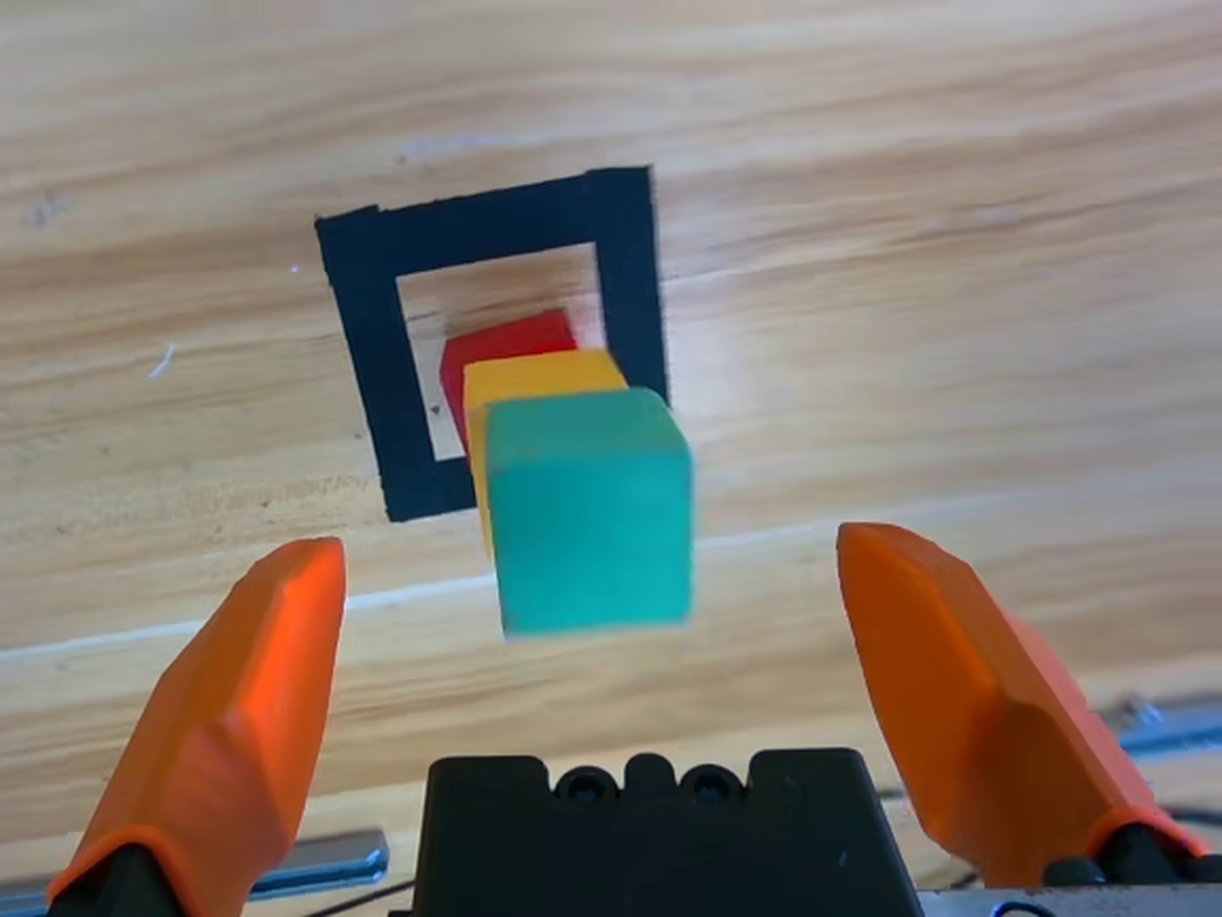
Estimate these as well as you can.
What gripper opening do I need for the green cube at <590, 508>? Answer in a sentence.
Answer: From the image, the width of the green cube at <590, 508> is estimated at 3.9 centimetres.
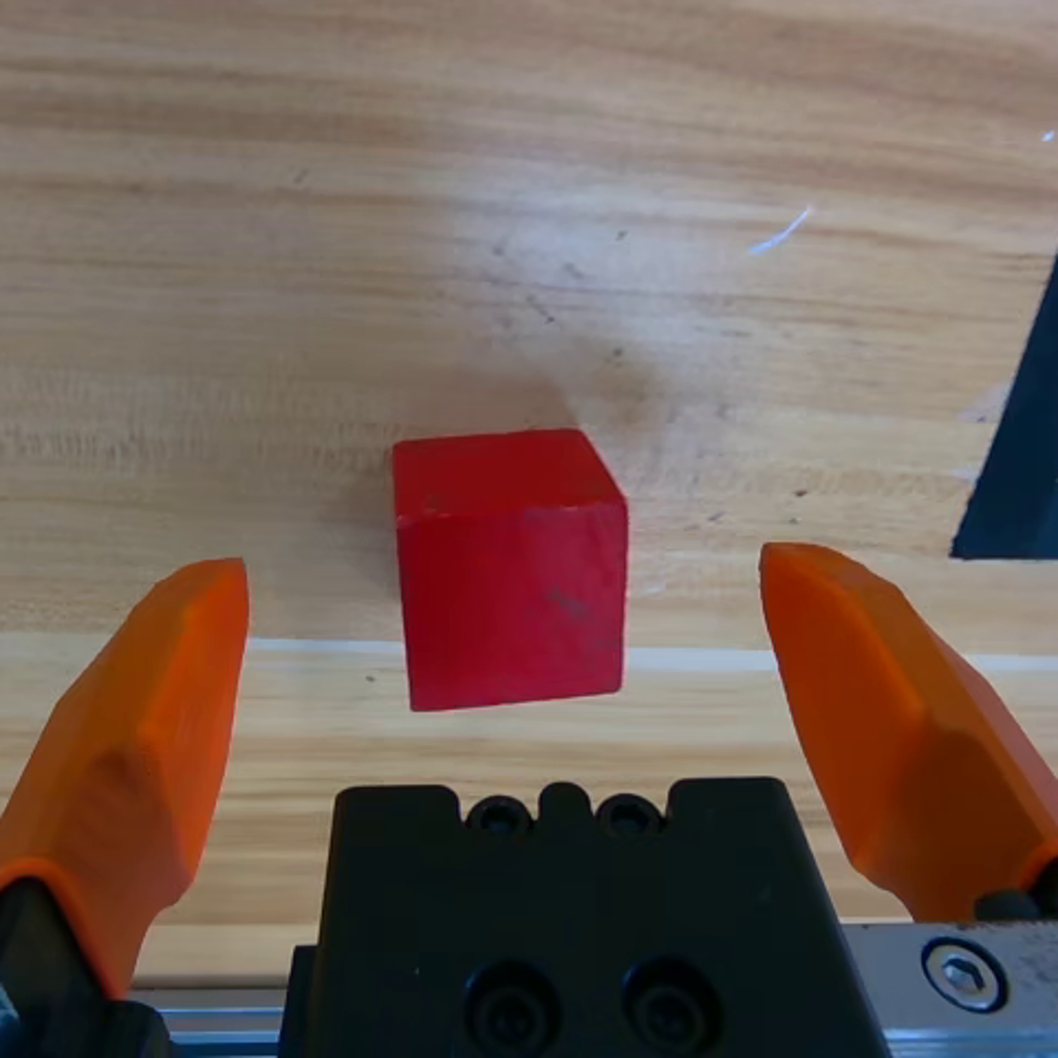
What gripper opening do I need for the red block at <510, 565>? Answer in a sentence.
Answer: From the image, the width of the red block at <510, 565> is estimated at 4.0 centimetres.
